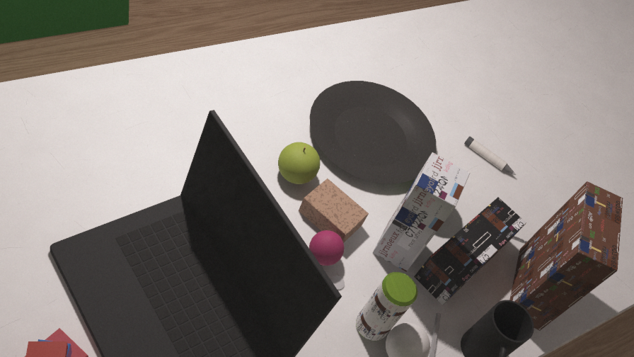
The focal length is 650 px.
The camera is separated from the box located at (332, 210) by 1.08 m.
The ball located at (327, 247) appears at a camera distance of 1.02 m.
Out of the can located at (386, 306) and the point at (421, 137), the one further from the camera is the point at (421, 137).
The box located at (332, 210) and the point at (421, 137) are 0.29 m apart.
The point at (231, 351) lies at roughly 0.93 m from the camera.
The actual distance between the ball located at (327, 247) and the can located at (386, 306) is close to 0.15 m.
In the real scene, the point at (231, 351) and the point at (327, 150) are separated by 0.42 m, point to point.
